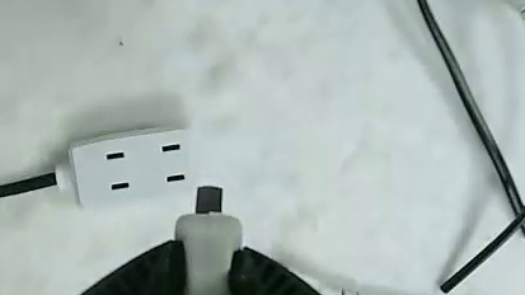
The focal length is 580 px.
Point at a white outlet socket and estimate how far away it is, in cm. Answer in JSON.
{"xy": [127, 168], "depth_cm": 24.5}
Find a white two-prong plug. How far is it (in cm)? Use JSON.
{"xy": [210, 230], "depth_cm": 13.3}
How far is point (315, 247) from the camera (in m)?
0.266
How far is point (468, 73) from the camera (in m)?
0.271
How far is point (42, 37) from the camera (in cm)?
24.6
